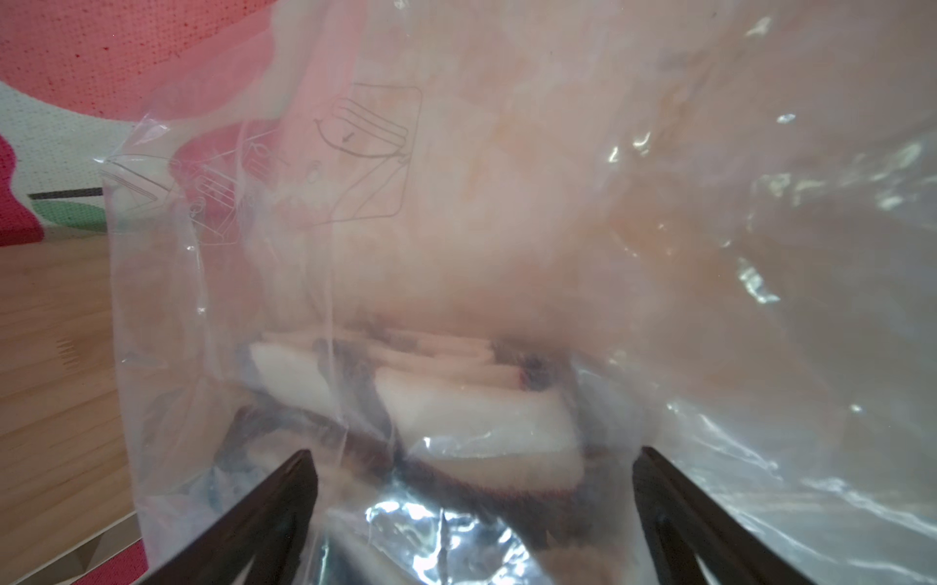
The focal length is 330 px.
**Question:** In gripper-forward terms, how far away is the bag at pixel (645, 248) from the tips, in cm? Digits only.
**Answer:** 3.8

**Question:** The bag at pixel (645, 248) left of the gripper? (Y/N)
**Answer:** N

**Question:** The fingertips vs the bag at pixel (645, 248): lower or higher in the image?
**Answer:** lower

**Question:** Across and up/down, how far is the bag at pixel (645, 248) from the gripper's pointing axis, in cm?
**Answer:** right by 5.7 and up by 5.1

